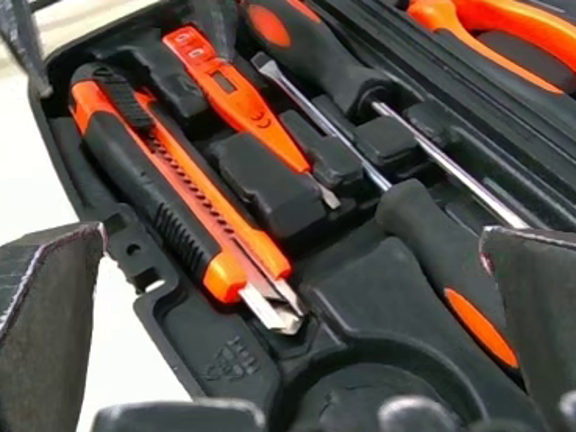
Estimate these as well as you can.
What distance is point [367, 375] from the camera at? Approximately 182 mm.
How far does the camera sit from point [69, 276]? Approximately 84 mm.
Say the depth of point [174, 393]. Approximately 194 mm.
